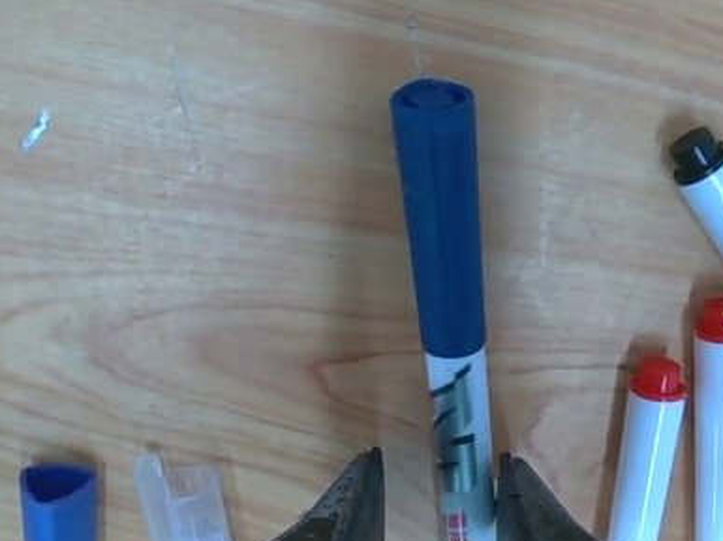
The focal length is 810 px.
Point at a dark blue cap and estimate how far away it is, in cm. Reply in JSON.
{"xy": [430, 104], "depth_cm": 10.4}
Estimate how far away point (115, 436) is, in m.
0.145
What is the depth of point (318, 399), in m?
0.145
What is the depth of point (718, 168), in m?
0.123
